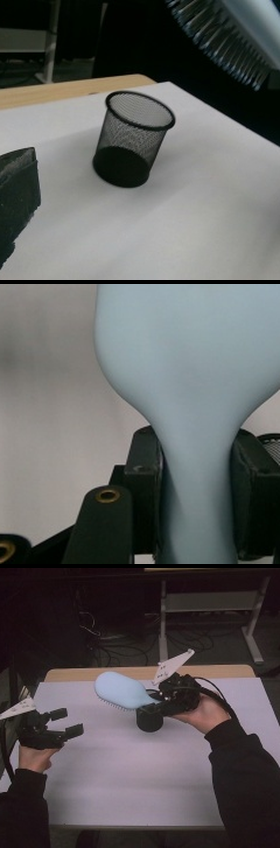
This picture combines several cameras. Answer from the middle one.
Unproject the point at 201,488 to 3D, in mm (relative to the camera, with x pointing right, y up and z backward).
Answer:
(17, -18, -81)

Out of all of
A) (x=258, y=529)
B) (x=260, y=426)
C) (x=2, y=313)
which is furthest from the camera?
(x=2, y=313)

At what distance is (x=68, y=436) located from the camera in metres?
0.33

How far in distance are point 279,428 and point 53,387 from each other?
276mm

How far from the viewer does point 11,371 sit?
0.36m

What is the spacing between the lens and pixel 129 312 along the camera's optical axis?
0.08 metres

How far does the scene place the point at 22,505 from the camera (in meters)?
0.29

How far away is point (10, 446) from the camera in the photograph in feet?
1.03

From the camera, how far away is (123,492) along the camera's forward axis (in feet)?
0.23

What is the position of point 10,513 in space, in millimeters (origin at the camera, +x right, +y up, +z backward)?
(-120, -83, -282)

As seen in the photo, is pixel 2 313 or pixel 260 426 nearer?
pixel 260 426

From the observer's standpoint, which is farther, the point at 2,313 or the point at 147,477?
the point at 2,313

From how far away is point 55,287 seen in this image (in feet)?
1.45

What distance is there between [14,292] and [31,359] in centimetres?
12.7

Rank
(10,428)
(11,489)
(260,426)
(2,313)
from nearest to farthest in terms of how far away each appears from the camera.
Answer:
(11,489) < (10,428) < (260,426) < (2,313)

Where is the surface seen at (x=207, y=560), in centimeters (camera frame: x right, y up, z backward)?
(1.9, -3.8, -8.1)

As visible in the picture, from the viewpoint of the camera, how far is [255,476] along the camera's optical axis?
69mm

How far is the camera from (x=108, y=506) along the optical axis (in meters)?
0.07

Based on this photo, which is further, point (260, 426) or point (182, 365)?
point (260, 426)

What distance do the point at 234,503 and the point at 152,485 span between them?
2.6cm

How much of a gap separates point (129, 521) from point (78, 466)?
257 millimetres

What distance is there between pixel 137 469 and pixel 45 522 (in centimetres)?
23.6

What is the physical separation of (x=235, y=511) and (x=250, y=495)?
12 millimetres
